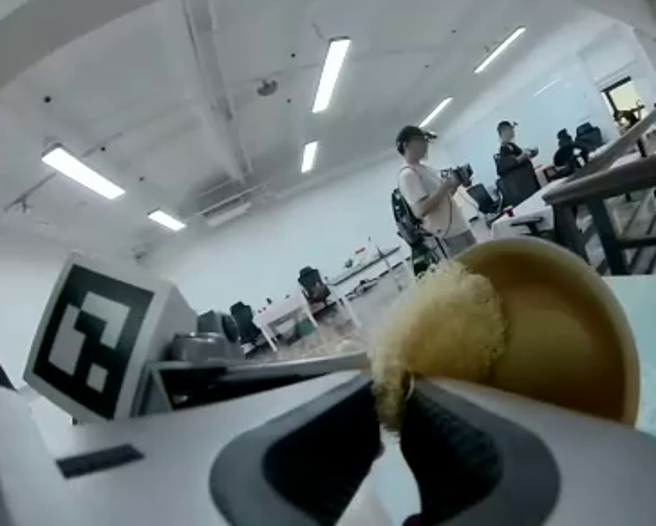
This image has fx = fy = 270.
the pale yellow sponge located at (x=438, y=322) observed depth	0.114 metres.
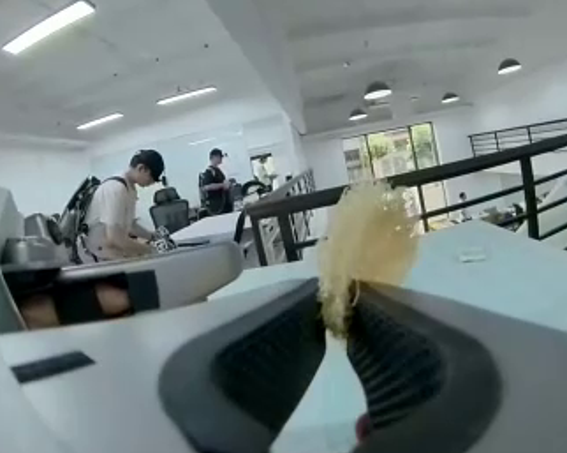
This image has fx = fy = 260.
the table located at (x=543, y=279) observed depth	0.483 metres.
